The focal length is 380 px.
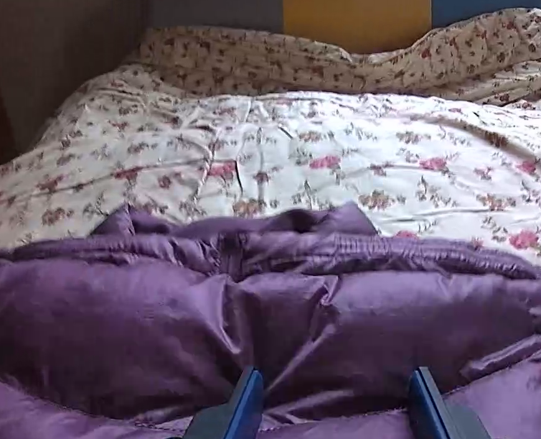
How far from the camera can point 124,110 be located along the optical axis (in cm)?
68.3

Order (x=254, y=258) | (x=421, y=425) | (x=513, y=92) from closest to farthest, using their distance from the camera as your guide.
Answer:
(x=421, y=425)
(x=254, y=258)
(x=513, y=92)

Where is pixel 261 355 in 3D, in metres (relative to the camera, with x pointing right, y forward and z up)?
(-0.004, 0.132, -0.049)

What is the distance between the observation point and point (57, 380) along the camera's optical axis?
0.12m

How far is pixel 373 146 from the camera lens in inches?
14.44

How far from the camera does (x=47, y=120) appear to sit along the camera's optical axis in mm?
770

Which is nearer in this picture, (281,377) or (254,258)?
(281,377)

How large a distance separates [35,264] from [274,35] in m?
0.86

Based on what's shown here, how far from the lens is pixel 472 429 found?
7.0 centimetres

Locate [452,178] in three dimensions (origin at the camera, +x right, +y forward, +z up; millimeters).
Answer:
(162, 316, 41)

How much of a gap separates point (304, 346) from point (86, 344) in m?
0.08

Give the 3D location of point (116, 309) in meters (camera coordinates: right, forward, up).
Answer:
(-0.060, 0.135, -0.032)

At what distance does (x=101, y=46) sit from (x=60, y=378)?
4.885 feet

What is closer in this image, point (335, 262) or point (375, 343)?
point (375, 343)

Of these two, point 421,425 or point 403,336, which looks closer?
point 421,425

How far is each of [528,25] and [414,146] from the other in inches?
33.15

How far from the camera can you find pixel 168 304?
138mm

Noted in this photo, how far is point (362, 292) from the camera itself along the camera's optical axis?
139mm

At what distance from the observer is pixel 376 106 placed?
23.40 inches

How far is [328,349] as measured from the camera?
12.4 cm

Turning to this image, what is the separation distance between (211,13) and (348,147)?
2.511ft

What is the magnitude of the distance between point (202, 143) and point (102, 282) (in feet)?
0.91

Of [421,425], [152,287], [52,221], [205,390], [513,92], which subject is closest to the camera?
[421,425]
